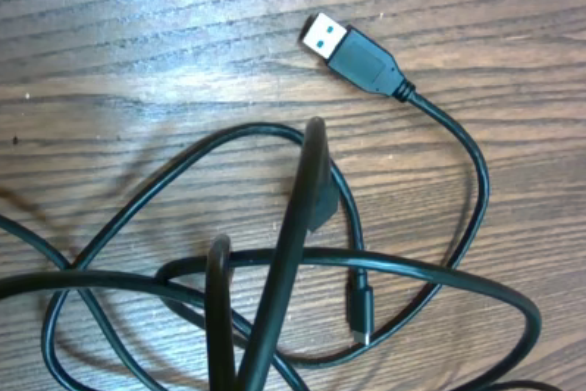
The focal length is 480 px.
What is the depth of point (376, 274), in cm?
22.4
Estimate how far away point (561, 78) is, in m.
0.22
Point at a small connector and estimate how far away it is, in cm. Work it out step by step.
Location: (356, 56)
Opposite edges: (309, 25), (408, 93)
Size in pixels = √((408 − 309)² + (93 − 25)²) = 120 px
Physical size ≈ 4.8 cm
Distance from the camera = focal length × physical size / size in pixels = 480 × 4.8 / 120 = 19.2 cm
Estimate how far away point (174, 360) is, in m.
0.21
